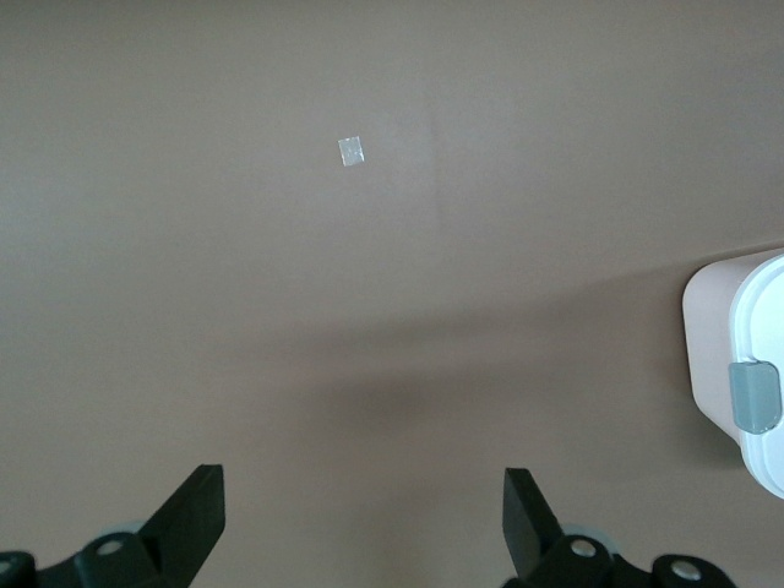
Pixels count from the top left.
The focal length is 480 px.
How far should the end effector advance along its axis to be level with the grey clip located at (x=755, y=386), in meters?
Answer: The grey clip located at (x=755, y=386) is 0.244m ahead.
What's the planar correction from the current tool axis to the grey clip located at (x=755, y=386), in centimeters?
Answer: It's 32.3cm to the right and 3.5cm down.
